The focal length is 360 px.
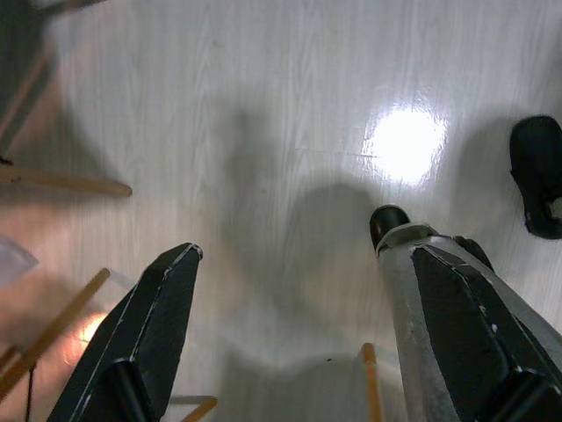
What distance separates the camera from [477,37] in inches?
21.99

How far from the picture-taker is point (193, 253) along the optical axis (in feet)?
0.338

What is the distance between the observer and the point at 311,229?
0.674m

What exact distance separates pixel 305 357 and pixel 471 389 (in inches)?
27.91

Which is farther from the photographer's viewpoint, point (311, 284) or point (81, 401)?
point (311, 284)

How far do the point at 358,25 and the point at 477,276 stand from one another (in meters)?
0.591

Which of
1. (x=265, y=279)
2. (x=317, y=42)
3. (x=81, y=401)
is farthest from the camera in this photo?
(x=265, y=279)

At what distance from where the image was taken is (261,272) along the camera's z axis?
28.05 inches

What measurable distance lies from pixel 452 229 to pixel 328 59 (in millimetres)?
365

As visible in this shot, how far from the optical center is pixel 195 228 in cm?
69.1

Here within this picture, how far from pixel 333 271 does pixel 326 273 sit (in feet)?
0.049

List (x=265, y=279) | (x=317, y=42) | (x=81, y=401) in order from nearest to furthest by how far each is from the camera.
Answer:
1. (x=81, y=401)
2. (x=317, y=42)
3. (x=265, y=279)

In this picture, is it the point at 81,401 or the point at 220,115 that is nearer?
the point at 81,401

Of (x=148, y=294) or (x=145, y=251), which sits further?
(x=145, y=251)

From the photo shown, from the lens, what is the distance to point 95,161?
2.305 ft

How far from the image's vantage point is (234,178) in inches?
25.96

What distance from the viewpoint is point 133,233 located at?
720mm

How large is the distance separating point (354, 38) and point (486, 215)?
1.238 ft

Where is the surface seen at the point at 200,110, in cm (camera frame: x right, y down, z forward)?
(-15.0, -17.9, 63.5)

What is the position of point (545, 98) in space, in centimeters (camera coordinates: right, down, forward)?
(40.9, -17.8, 56.0)

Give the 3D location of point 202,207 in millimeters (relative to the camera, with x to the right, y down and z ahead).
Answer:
(-157, -8, 679)

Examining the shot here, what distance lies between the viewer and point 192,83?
627 mm

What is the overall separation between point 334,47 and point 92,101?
457 mm
